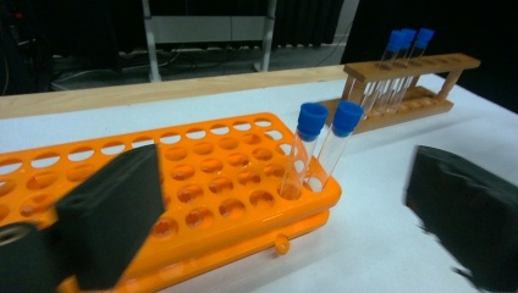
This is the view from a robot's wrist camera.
Query: Hit the wooden rack located at (423, 103) from its left side, as seen in the image: would it move toward the picture's middle? Return JSON.
Result: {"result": "no"}
Query: With x increasing rightward, is the step dx from the image centre to the wooden rack located at (423, 103) positive? Return JSON.
Result: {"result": "yes"}
